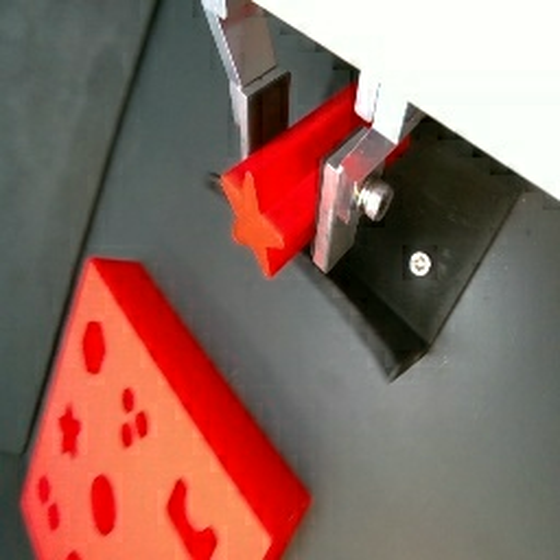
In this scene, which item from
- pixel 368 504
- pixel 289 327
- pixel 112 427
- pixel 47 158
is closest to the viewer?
pixel 368 504

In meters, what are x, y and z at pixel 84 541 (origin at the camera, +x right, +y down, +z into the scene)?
(-0.161, 0.165, 0.288)

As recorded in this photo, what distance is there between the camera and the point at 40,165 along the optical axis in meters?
0.35

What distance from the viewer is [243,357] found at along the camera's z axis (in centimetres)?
26.1

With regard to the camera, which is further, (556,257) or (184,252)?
(184,252)

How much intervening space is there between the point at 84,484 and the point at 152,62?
29.7 cm

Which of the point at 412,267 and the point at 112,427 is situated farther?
the point at 112,427

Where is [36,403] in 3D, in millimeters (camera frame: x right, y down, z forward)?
(-310, 119, 443)

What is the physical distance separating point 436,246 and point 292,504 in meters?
0.14

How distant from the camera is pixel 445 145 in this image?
0.595 feet

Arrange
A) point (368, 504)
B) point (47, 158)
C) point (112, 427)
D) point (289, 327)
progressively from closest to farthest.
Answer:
point (368, 504) → point (289, 327) → point (112, 427) → point (47, 158)

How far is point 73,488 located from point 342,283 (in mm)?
283

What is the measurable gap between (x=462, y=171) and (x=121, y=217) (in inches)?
12.27

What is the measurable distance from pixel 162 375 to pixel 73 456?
14.1 cm

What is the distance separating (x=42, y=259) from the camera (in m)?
0.38

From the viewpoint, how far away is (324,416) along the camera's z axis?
223 mm

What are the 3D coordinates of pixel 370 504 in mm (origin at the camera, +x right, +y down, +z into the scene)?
(59, 101, 206)

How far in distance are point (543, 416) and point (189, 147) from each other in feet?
0.92

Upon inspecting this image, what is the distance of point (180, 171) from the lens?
0.31 meters

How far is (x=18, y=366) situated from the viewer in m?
0.42

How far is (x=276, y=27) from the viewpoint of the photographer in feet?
0.82

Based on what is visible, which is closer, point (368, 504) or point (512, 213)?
point (512, 213)

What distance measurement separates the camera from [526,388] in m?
0.17
